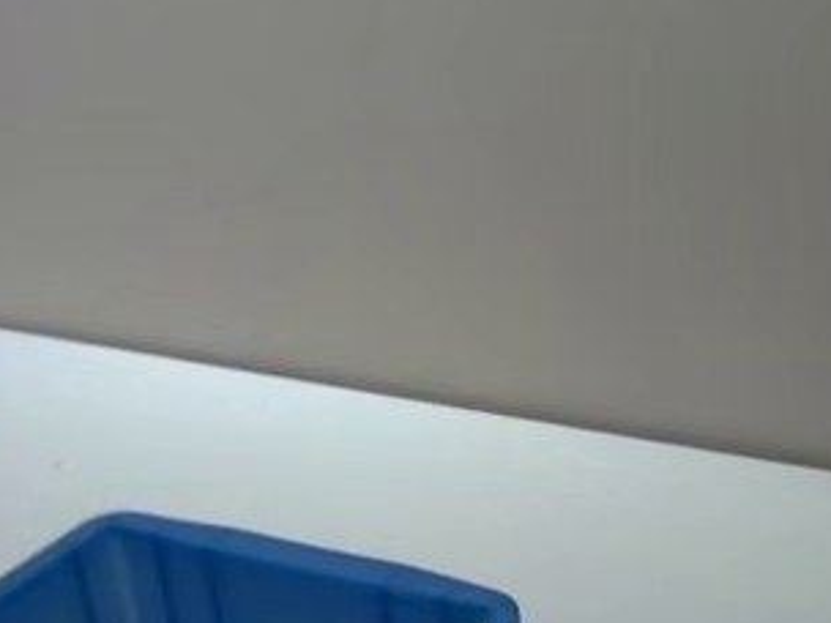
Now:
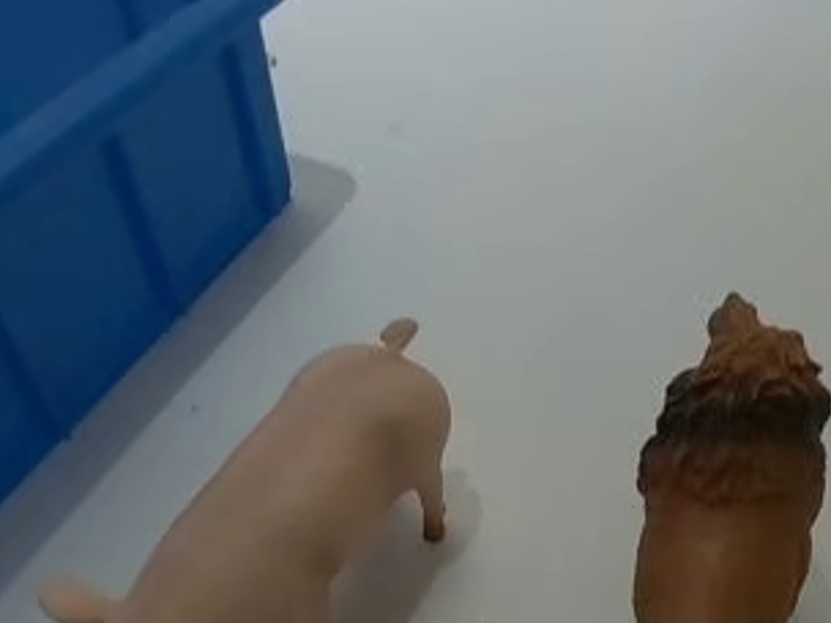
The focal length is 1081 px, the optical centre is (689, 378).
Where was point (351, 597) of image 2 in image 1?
out of view
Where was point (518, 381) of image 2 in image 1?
out of view
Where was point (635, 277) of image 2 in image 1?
out of view
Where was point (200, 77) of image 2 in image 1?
out of view
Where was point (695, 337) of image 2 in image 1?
out of view
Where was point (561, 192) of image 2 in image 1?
out of view
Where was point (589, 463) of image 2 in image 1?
out of view
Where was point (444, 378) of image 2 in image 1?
out of view
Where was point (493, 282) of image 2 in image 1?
out of view
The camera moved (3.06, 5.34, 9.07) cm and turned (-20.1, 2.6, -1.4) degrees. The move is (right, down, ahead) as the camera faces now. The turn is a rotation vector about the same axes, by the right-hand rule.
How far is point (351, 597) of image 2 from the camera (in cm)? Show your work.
Same point in image 1: out of view, so can't triangulate
Estimated depth ≈ 22.5 cm
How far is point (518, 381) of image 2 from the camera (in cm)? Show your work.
Same point in image 1: out of view, so can't triangulate
Estimated depth ≈ 27.7 cm
